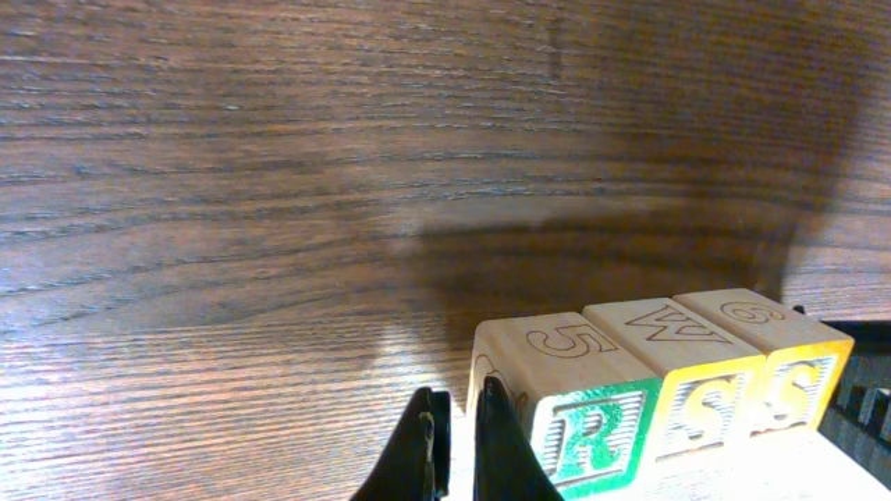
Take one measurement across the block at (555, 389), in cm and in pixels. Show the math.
True size ≈ 4.5 cm
Opposite edges: (482, 325), (638, 461)
Size in the image = √((638 − 482)² + (461 − 325)²) = 207 px
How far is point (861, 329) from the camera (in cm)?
13.0
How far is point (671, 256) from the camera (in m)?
0.126
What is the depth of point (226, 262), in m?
0.088
